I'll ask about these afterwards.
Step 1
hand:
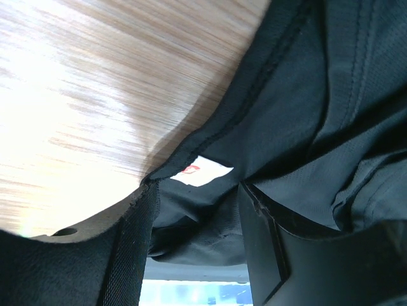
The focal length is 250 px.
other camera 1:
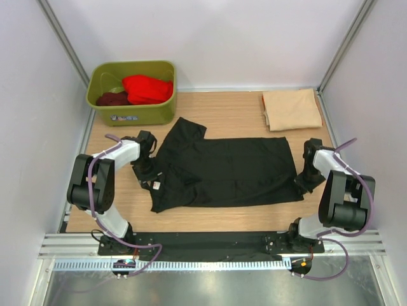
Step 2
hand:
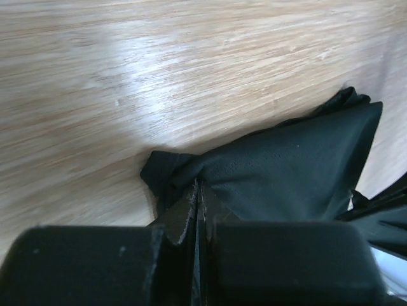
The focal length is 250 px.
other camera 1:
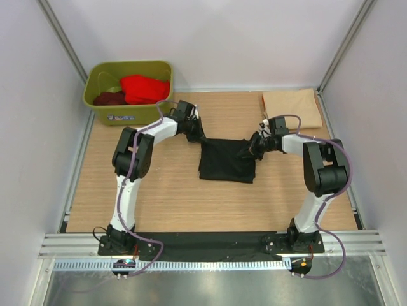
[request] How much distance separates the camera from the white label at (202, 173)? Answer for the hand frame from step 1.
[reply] approximately 0.134 metres
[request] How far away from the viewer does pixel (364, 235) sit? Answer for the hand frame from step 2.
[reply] approximately 0.222 metres
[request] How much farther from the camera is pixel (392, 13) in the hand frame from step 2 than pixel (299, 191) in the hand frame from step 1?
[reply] 0.071 metres
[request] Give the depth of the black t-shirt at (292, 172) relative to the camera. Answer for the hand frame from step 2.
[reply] approximately 0.196 metres
